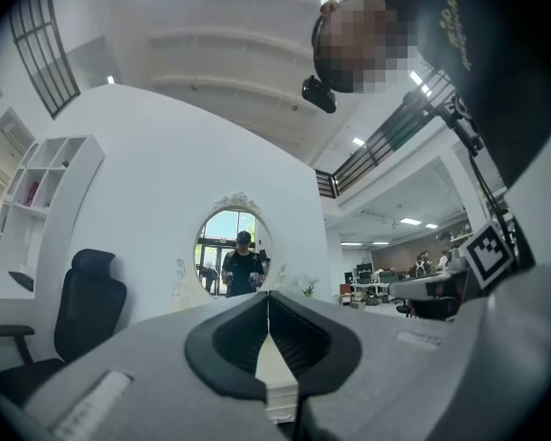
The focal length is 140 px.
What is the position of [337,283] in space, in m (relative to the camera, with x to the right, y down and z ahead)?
(1.878, 1.915, 3.988)

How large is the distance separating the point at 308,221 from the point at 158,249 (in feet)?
3.29

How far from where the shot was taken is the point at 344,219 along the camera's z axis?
3576mm

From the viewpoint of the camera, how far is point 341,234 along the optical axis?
468.2 centimetres

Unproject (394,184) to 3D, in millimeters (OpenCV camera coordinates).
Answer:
(2169, -662, 2166)

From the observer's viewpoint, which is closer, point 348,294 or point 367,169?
point 367,169

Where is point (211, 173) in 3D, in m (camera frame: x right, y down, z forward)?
(-0.445, -0.331, 0.934)

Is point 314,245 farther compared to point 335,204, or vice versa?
point 335,204

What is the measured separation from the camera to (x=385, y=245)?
4991 mm

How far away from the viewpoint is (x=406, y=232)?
442.7 centimetres

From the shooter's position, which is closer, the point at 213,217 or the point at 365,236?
the point at 213,217

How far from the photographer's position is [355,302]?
387.0 centimetres

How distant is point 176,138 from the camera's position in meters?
0.95

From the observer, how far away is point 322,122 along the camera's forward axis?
3962 mm

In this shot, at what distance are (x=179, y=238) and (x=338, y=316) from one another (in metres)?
0.86

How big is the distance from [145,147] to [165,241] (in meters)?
0.82

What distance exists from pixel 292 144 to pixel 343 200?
3.14 metres

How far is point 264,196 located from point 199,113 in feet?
3.82

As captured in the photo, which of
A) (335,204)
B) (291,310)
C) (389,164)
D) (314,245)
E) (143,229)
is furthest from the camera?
(335,204)

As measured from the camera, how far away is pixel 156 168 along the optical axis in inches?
31.56

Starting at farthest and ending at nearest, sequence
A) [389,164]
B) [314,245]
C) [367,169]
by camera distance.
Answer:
[367,169] → [389,164] → [314,245]

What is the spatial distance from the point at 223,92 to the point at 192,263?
516.5 cm

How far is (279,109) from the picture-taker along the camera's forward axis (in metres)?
3.97
